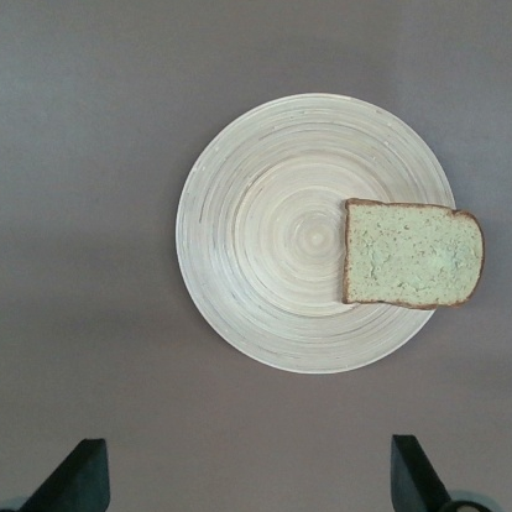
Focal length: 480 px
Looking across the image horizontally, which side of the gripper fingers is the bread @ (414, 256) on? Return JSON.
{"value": "right"}

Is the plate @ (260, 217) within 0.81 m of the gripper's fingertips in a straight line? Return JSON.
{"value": true}

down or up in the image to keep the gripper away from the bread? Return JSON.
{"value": "down"}

